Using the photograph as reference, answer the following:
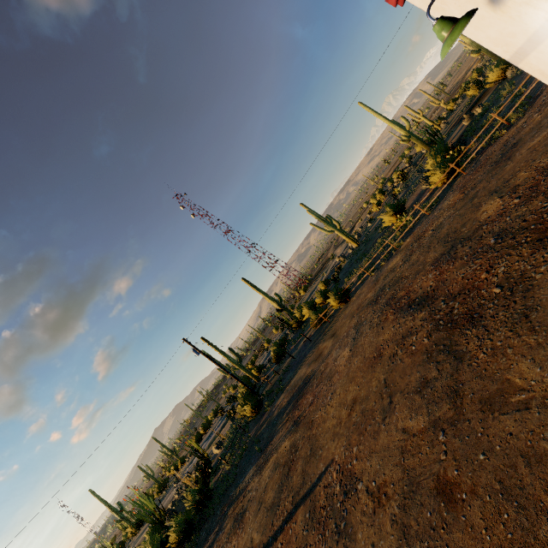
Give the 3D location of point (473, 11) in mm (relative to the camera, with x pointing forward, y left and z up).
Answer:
(2621, -1913, 2511)

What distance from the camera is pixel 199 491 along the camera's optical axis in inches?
658

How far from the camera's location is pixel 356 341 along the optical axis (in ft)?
39.9

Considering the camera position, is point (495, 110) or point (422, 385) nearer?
point (422, 385)

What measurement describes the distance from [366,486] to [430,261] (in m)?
7.97

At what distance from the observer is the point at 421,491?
464 cm

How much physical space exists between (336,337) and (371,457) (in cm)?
1009

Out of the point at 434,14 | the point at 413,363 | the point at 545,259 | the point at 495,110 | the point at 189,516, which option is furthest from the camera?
the point at 495,110

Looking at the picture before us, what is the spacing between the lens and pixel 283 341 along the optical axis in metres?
32.6

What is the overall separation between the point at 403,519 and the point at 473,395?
2427mm

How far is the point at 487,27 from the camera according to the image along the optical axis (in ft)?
10.8

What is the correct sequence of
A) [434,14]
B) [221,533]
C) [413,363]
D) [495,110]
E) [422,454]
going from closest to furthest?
[434,14]
[422,454]
[413,363]
[221,533]
[495,110]

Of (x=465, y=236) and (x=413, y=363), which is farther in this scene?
(x=465, y=236)

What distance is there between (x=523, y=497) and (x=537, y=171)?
8376 millimetres

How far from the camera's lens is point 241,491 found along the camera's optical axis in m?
13.2

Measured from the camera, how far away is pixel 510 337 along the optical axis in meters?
4.98

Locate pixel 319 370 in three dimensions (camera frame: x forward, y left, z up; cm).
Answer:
(1480, -248, -520)

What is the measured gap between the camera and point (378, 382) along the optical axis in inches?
321

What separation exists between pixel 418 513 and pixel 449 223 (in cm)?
1054

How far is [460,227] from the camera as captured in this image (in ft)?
33.1

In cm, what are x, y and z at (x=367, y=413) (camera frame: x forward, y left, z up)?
(762, -261, -387)

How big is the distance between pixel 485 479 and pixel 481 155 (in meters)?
15.7

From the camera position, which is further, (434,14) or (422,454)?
(422,454)
